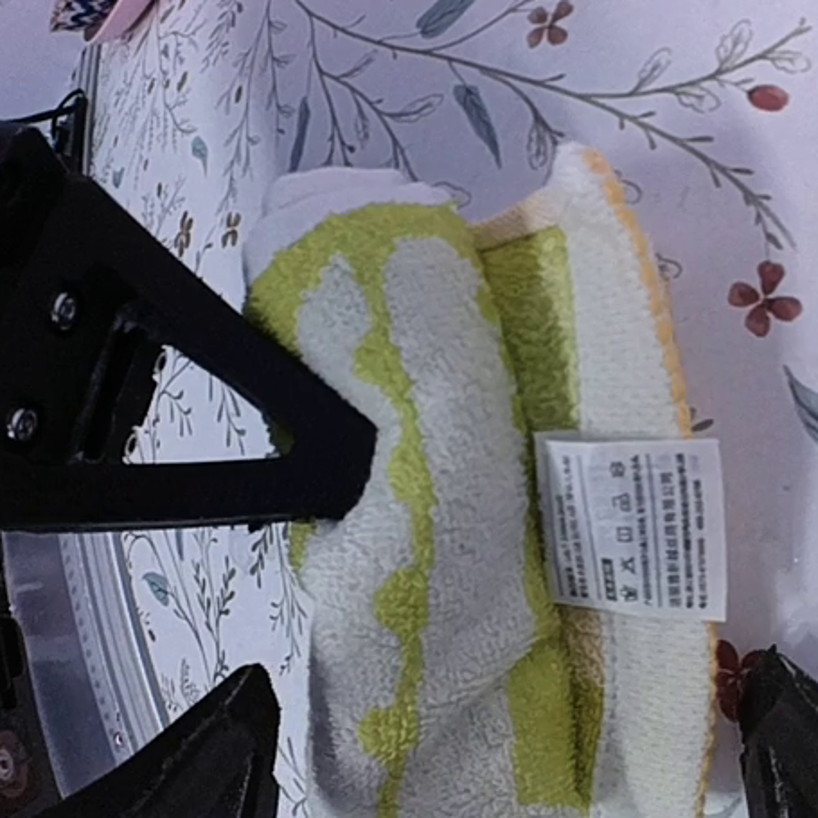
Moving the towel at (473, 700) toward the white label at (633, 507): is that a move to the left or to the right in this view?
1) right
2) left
1)

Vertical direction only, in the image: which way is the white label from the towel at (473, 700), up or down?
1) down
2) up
2)

